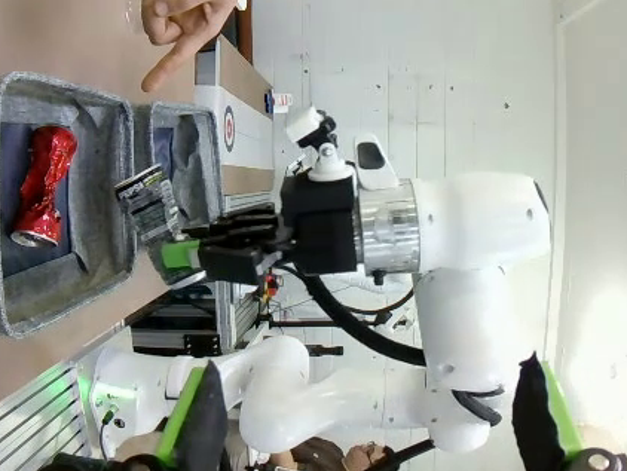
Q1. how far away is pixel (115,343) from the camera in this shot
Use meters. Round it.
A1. 1.00

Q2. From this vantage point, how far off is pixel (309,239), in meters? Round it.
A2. 0.46

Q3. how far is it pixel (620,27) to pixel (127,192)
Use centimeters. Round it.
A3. 305

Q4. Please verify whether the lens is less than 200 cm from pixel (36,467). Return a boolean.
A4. true

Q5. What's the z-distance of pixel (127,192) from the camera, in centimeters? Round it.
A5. 47

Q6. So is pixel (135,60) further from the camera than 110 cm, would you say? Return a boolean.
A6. false

